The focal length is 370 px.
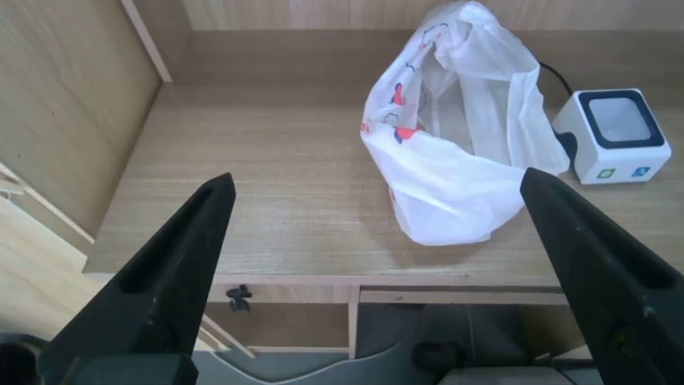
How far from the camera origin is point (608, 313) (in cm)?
8.5

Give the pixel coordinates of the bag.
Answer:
(455, 136)

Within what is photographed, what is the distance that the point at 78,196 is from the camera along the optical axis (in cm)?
45.6

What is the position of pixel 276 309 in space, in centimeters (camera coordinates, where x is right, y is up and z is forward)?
(-17.3, -30.8, 98.2)

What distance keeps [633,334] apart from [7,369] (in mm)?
1464

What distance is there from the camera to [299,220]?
1.509ft

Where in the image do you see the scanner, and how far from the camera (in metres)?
(621, 133), 0.465 metres

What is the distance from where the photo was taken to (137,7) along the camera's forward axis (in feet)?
1.674

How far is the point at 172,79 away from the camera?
1.988 ft

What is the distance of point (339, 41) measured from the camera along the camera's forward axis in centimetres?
66.9

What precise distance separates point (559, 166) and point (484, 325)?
2.584 ft

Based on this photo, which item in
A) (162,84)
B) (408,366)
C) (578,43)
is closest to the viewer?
(162,84)

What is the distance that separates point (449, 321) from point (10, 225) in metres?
1.010

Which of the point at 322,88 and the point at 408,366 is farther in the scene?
the point at 408,366

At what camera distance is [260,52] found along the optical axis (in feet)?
2.130

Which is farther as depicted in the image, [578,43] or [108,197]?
[578,43]

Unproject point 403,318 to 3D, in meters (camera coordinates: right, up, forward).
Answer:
(0.178, -0.368, 1.089)

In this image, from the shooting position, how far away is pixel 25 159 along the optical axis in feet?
1.262

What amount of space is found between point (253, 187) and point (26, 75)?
25.7cm
